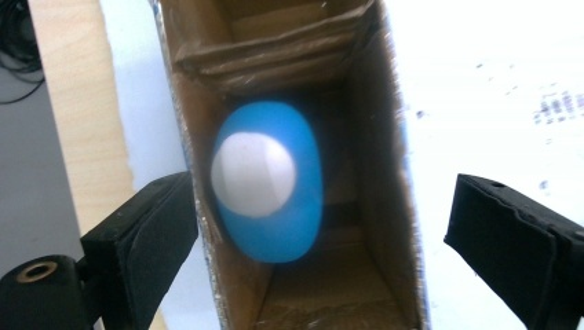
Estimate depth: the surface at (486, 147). Around 30.0 cm.
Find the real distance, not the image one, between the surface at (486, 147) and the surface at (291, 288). Straight line: 23.8 cm.
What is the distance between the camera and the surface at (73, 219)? 103.8 cm from the camera.
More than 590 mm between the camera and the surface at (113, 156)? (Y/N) N
